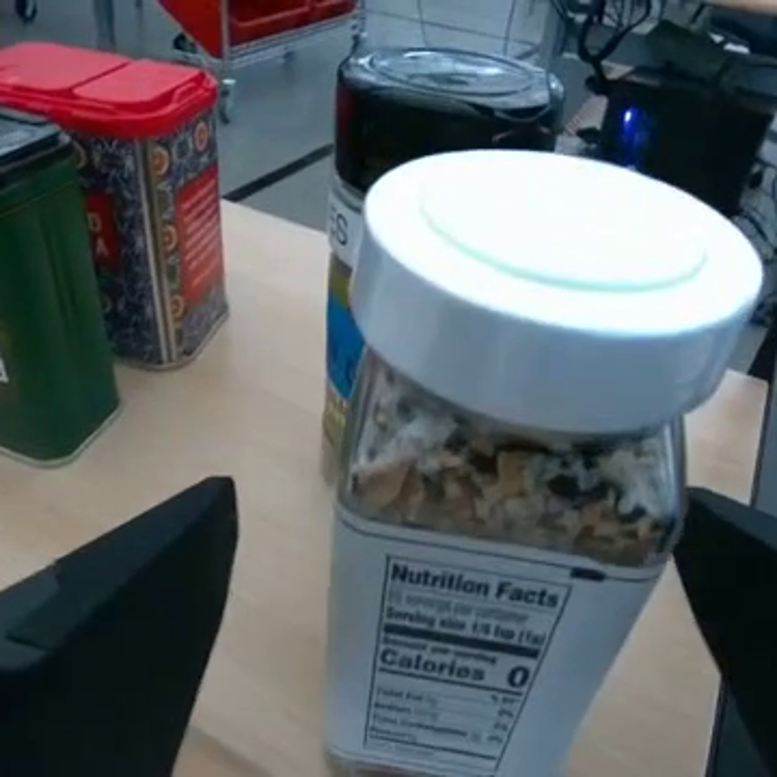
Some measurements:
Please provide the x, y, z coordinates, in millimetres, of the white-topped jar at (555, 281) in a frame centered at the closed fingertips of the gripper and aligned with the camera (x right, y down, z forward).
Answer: (5, -29, -41)
